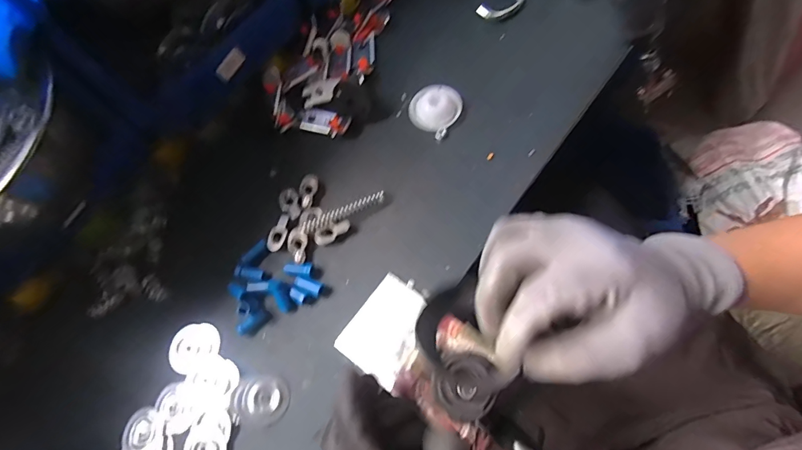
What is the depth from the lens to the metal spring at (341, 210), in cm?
38.9
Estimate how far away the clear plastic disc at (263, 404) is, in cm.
34.2
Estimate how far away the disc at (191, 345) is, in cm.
36.6
